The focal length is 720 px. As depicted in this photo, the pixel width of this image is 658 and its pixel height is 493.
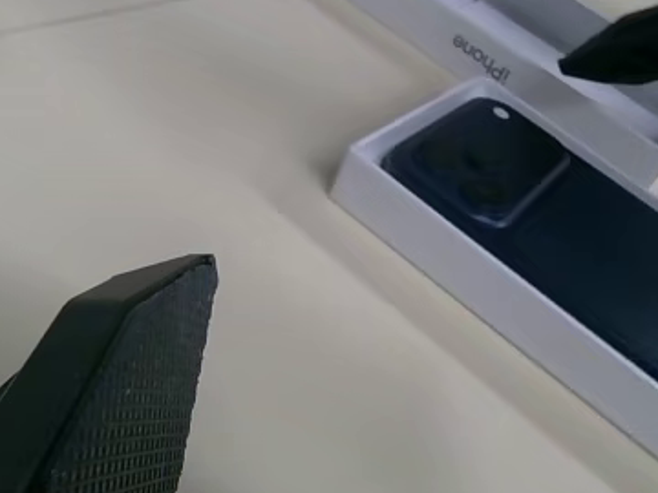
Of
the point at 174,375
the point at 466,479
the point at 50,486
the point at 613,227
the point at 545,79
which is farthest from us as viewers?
the point at 545,79

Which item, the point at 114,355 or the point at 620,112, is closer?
the point at 114,355

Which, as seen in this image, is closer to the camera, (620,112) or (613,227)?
(613,227)

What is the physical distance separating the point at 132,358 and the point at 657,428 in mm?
161

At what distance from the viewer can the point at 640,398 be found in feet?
0.616

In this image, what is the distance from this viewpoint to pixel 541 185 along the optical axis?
23.2 centimetres

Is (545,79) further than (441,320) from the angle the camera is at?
Yes

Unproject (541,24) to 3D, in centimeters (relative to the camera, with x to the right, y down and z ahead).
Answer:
(11.1, -11.6, 36.3)

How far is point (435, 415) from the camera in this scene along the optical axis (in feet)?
0.597

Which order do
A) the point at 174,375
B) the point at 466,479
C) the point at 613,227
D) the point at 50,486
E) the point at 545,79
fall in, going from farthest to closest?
1. the point at 545,79
2. the point at 613,227
3. the point at 466,479
4. the point at 174,375
5. the point at 50,486

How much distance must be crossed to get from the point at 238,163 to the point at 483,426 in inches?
4.20

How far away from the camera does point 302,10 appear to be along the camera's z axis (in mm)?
309

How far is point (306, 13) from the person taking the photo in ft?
1.009

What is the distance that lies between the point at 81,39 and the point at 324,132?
0.282ft

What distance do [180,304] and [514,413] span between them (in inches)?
4.99

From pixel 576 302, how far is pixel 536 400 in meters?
0.029

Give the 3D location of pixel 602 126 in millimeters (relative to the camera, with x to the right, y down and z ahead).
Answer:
(113, -50, 288)

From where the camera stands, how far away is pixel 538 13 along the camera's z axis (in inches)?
14.26

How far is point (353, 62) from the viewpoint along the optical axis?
29.2 centimetres

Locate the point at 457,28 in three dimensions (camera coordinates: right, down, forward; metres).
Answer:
(0.056, -0.096, 0.308)

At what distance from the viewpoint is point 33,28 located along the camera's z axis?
9.46 inches

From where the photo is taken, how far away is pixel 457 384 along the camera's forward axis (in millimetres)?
191
